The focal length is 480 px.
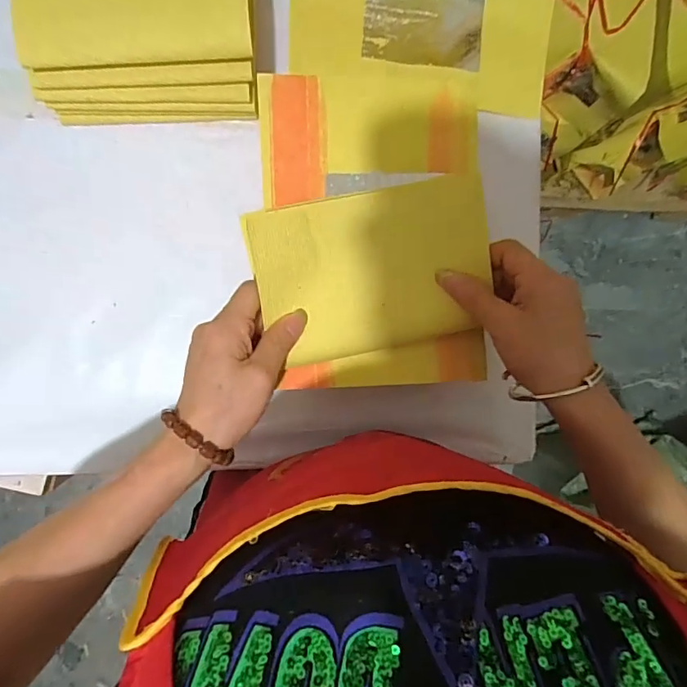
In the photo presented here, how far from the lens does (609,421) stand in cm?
30.2

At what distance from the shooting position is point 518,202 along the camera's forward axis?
449 millimetres

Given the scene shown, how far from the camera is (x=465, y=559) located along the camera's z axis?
18.2 cm

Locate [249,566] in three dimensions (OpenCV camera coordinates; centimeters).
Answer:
(-3.5, 8.4, 18.2)

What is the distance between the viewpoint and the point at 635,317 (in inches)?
55.89

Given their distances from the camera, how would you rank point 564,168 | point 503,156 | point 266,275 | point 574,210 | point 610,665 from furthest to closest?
point 574,210
point 564,168
point 503,156
point 266,275
point 610,665

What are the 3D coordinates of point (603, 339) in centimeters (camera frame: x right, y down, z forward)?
(77.9, -1.1, 145.4)

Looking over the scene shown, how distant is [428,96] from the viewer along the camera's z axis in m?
0.36

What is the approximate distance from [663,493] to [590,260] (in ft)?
4.07

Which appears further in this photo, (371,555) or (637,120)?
(637,120)

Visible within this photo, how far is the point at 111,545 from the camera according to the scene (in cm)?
27.5

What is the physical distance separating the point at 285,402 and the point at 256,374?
0.17 metres

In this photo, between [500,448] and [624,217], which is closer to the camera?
[500,448]

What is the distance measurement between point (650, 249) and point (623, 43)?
2.690 feet

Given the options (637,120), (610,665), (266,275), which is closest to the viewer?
(610,665)

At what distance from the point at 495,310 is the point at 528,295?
2.3 centimetres

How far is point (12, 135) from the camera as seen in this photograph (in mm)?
407

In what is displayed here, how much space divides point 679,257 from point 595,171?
439 millimetres

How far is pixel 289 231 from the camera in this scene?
311 millimetres

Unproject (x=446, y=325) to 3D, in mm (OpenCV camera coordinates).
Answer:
(72, -13, 339)

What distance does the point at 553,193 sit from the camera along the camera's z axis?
1.24 m

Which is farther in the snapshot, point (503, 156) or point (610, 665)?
point (503, 156)

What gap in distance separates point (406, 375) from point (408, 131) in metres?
0.18
